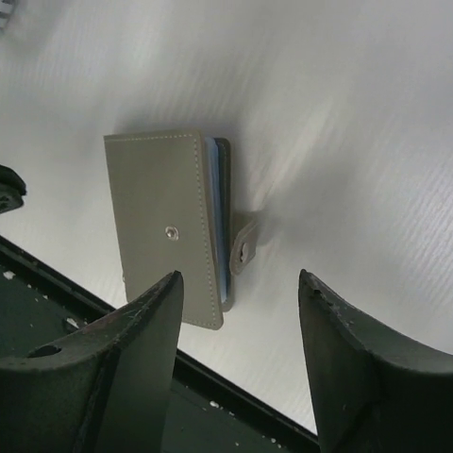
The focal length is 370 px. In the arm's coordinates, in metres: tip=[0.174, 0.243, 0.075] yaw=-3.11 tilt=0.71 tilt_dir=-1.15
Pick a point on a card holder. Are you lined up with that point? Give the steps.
Card holder: at (161, 227)
Where the gripper would land, going straight down: (278, 241)
Offset right in the picture ≈ -0.057 m
Offset up in the picture ≈ 0.011 m
Picture right, in the arm's axes = (cos(yaw), sin(yaw)) = (cos(-3.11), sin(-3.11)) = (-1.000, -0.032)
Picture up, in the arm's axes = (-sin(yaw), cos(yaw)) = (0.032, -1.000)
Move = offset right × picture right + offset up × picture up = -0.057 × (-1.000, -0.032) + 0.011 × (0.032, -1.000) = (0.057, -0.009) m
Target = tip + move = (0.174, 0.243) + (0.057, -0.009) = (0.231, 0.234) m
Length of the move = √(0.057² + (-0.009)²) = 0.058 m
Lined up (within 0.02 m)? 0.058 ≥ 0.02, so no
